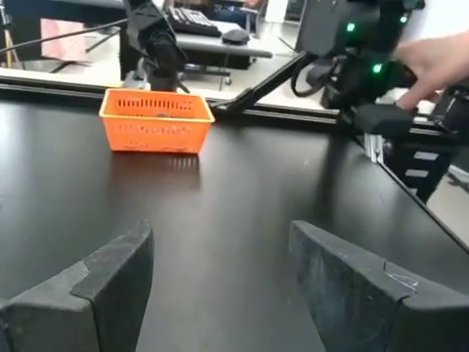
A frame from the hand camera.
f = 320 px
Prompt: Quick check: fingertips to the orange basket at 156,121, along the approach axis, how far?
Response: Approximately 13 inches.

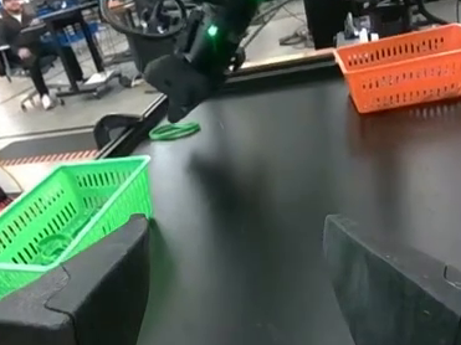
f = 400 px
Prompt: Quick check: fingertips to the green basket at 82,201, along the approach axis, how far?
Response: Approximately 11 inches.

